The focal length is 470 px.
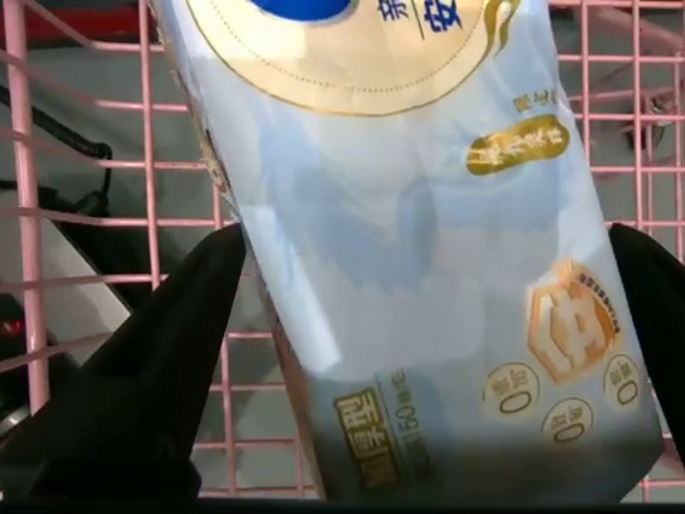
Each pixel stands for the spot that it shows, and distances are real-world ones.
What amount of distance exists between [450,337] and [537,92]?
0.173 feet

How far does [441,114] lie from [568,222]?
0.110 ft

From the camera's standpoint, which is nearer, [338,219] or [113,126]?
[338,219]

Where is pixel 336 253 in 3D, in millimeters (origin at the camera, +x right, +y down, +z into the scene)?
(-1, -1, 91)

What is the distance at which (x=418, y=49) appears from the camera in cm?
9.5

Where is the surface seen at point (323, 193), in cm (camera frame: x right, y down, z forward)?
(-0.4, -1.2, 9.2)

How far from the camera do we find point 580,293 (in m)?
0.09

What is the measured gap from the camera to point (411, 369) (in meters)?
0.09

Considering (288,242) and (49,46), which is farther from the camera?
(49,46)

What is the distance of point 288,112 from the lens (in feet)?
0.31

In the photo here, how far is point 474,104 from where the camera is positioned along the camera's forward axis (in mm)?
94

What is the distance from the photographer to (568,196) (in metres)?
0.09

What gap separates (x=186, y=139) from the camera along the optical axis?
764 mm

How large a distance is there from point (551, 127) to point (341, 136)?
0.04 meters

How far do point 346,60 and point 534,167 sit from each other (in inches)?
1.71

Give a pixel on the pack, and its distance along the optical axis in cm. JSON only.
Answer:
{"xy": [401, 284], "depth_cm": 9.0}

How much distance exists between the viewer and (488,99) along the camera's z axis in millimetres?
93
